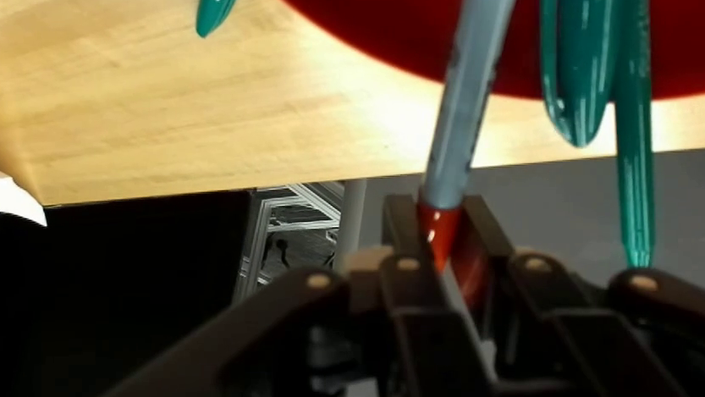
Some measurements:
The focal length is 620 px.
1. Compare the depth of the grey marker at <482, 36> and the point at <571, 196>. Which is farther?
the point at <571, 196>
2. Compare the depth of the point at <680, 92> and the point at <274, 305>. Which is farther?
the point at <680, 92>
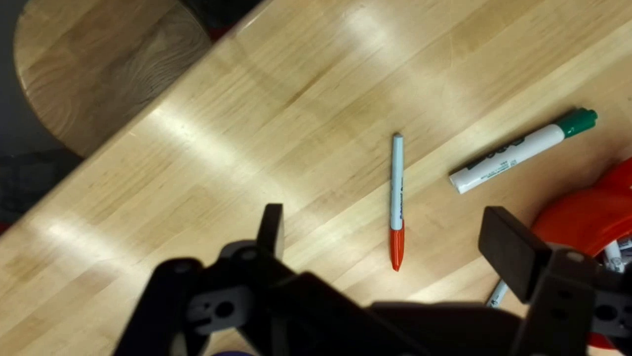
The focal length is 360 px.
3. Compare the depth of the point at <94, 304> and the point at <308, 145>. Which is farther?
the point at <94, 304>
